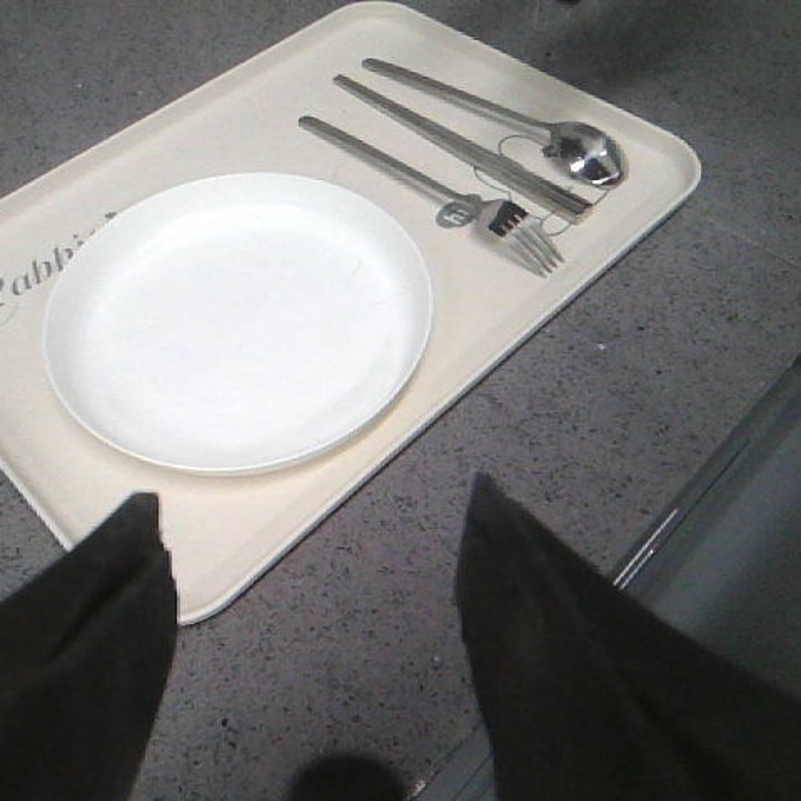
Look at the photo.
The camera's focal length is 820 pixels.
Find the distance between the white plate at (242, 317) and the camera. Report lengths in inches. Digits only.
15.9

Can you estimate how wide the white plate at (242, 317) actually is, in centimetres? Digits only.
18.2

